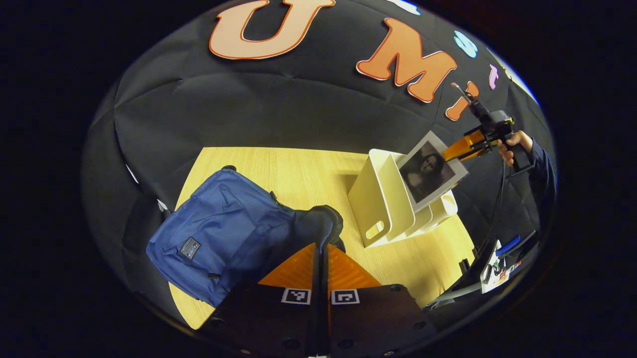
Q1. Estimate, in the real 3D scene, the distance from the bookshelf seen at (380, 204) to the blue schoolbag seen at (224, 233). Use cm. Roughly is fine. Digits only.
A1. 35

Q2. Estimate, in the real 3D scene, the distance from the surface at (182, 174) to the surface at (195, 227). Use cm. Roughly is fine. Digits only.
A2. 42

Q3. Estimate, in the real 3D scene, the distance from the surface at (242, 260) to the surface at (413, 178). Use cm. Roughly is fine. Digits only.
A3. 47

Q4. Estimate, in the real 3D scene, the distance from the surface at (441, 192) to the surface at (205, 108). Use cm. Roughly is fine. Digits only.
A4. 71

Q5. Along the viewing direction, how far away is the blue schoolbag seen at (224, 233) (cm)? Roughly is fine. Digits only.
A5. 25

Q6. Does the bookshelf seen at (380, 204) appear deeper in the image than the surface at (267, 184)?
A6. No

